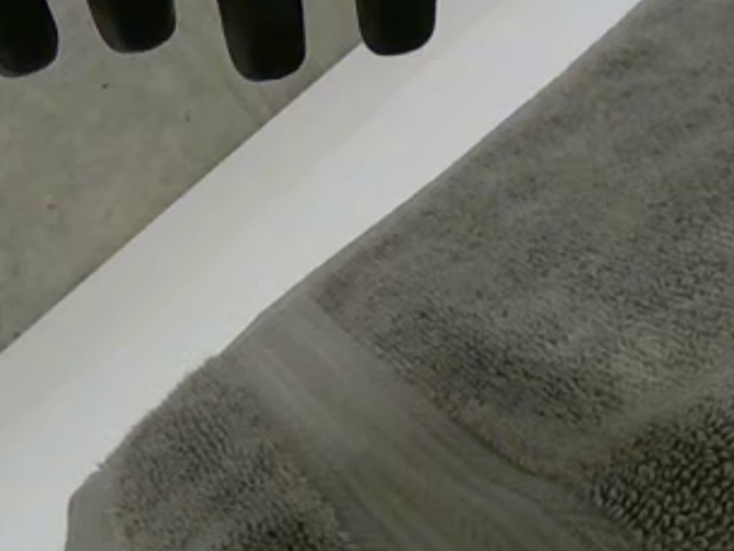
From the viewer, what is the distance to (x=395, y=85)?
1.867 ft

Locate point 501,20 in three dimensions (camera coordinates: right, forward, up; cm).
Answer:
(7.9, 55.2, 14.8)

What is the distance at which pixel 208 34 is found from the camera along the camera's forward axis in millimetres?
663

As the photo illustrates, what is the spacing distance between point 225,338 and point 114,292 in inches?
7.61

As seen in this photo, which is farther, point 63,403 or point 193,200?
point 193,200

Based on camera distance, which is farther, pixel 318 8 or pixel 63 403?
pixel 318 8

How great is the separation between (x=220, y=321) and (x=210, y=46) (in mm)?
303

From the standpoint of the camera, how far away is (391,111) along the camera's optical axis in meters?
0.534

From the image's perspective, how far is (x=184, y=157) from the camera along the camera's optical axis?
66.6cm

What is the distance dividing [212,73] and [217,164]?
0.063 m

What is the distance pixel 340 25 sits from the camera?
708 millimetres

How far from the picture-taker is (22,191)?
62.1cm

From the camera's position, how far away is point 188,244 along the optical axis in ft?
1.825

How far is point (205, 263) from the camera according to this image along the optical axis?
506 millimetres

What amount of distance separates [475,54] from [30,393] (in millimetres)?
304

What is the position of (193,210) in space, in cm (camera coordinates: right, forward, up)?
(-11.0, 61.5, 4.1)

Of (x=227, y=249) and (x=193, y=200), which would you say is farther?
(x=193, y=200)

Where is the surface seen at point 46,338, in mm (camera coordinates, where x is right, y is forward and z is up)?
(-194, 582, -38)

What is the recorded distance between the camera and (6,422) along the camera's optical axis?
19.65 inches

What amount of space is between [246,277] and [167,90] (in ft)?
0.837

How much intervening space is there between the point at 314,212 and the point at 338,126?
0.409 ft
